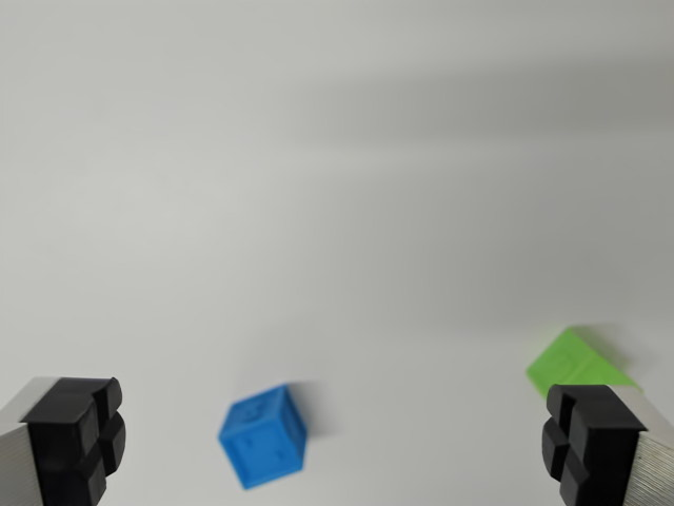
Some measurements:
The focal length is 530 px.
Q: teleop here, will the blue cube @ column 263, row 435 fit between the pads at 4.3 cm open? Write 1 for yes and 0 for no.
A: 0
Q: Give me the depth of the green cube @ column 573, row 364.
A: Approx. 41.0 cm.
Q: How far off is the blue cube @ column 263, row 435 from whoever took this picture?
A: Approx. 43.3 cm.
